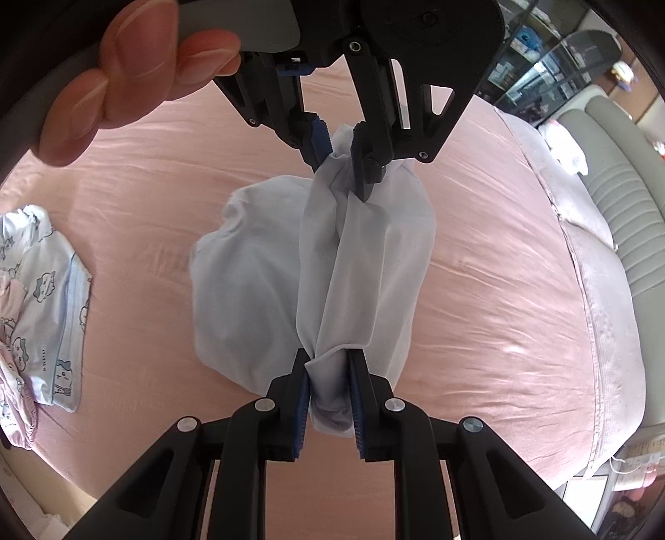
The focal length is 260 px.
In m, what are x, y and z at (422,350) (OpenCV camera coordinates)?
(0.091, 0.060, 0.249)

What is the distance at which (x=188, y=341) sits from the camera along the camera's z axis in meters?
0.200

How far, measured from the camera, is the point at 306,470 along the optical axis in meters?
0.181

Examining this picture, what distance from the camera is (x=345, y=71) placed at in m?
0.491

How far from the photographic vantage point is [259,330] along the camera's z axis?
18.7 cm

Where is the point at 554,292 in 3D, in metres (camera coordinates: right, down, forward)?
(0.422, 0.001, 0.362)

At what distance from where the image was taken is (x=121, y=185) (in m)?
0.235

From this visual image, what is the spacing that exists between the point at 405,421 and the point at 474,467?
0.026m

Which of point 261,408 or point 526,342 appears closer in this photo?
point 261,408

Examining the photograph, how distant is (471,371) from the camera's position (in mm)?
254

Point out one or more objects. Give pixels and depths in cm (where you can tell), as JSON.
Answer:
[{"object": "pale-blue shorts", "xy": [361, 266]}, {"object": "pink bed", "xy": [498, 290], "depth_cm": 31.2}]

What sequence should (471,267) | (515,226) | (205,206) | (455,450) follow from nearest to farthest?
(455,450)
(205,206)
(471,267)
(515,226)

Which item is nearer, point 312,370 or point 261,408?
point 261,408

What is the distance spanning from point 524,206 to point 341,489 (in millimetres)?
617

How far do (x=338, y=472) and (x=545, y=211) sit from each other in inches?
28.57

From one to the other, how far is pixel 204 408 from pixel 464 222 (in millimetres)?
400

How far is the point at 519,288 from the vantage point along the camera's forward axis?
12.95 inches

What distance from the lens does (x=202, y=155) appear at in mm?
279
